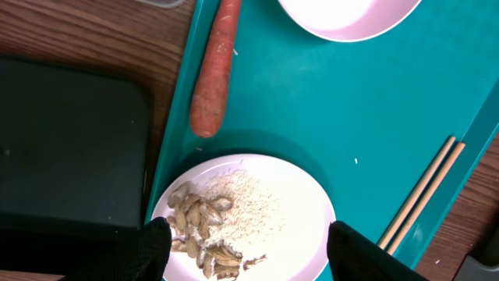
Tell me whether the carrot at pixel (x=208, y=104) sits left of the fingers. (yes/no) Yes.
Give the fingertip-relative position of the plate at pixel (x=297, y=261), gripper frame. (Unit: cm) Positive means right and up and forward. (5.3, -17.2, 12.2)
Sideways move to line up with the teal tray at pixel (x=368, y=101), please. (Unit: cm) Count right as positive. 11.3
I need the approach-axis distance from the fingertips to the teal tray. (Unit: cm) 16.2
how far ahead of the gripper tips is the carrot along its axis
(Unit: cm) 12.4
From the hand camera, give the carrot's vertical offset from the gripper centerline. (Unit: cm) Count up as positive. 0.9
